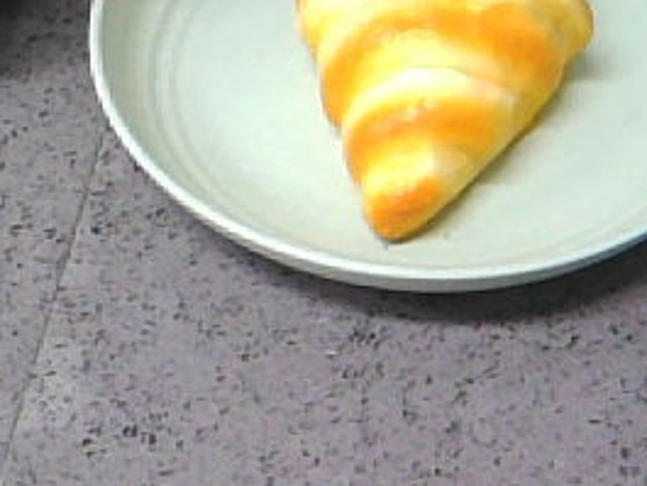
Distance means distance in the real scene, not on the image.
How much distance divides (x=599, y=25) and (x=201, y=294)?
15.2 centimetres

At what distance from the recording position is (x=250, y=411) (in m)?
0.300

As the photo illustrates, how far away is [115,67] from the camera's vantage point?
0.345 meters

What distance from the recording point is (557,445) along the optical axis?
11.43 inches

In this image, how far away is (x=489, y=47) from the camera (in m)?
0.321

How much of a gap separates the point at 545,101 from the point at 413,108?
4.8 cm

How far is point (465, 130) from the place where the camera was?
0.317 metres

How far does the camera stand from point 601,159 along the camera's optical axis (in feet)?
1.103

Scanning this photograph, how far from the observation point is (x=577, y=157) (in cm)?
33.8

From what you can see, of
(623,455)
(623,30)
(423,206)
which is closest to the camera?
(623,455)

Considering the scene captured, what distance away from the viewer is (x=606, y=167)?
1.092 ft

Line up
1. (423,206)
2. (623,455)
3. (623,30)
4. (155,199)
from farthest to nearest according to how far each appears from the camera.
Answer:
(623,30), (155,199), (423,206), (623,455)

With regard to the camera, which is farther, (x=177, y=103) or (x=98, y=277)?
(x=177, y=103)

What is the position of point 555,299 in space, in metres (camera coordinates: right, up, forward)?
(0.062, -0.015, 0.318)

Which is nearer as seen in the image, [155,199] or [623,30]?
[155,199]

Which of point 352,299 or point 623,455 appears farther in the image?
point 352,299

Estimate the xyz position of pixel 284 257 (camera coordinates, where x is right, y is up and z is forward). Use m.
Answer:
(-0.010, -0.004, 0.300)

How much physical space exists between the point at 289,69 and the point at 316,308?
0.086m

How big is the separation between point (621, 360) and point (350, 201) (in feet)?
0.280

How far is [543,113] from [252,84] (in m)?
0.087

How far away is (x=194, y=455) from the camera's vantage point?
0.964 ft

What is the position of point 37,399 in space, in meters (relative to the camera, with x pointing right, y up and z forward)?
(-0.072, -0.040, 0.306)
